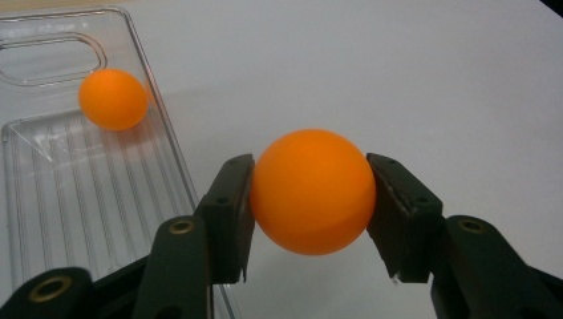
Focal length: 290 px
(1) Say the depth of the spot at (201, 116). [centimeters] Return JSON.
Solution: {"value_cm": 22.5}
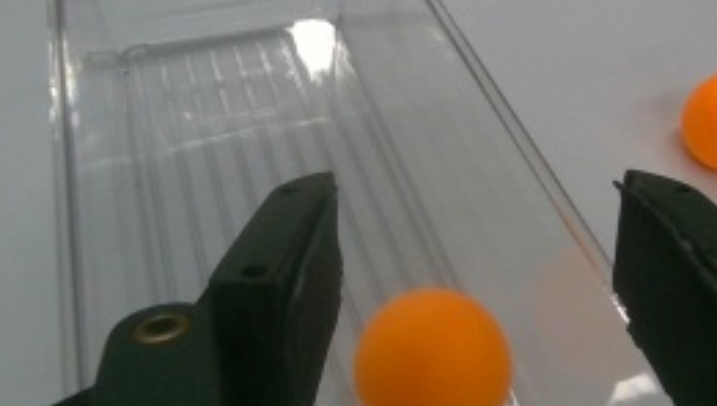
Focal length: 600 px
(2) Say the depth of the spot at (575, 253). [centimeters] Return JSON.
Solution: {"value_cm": 20.4}
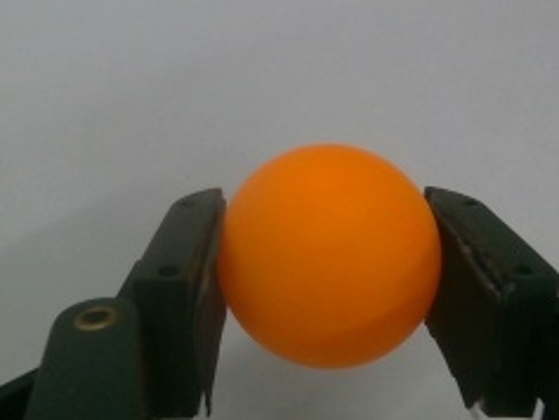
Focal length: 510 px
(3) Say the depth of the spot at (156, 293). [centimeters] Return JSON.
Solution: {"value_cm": 7.1}
